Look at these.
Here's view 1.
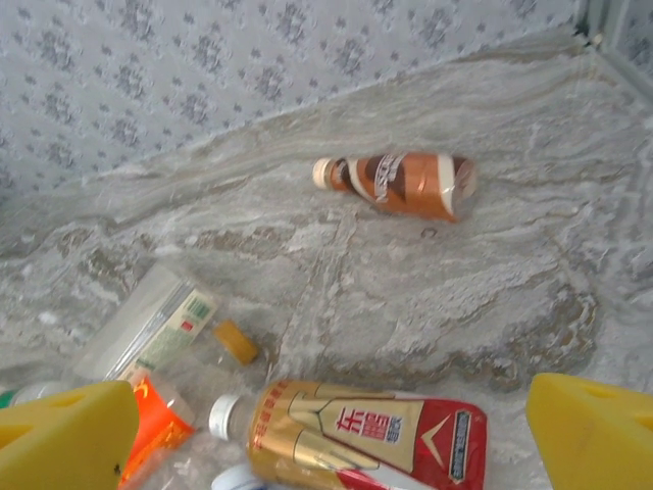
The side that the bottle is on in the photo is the right.
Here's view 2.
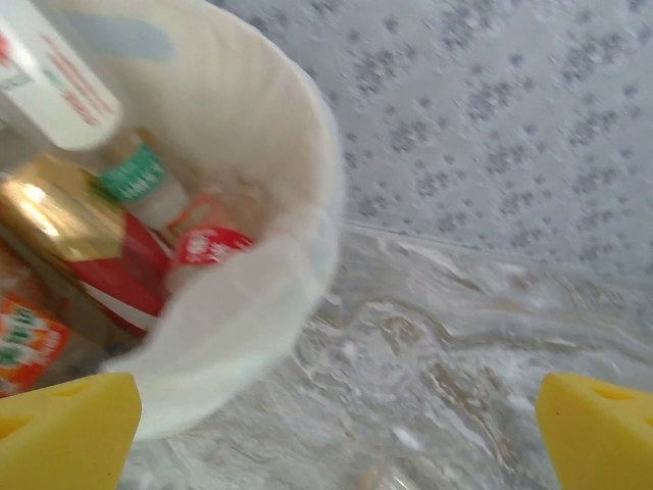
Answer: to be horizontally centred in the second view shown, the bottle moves right.
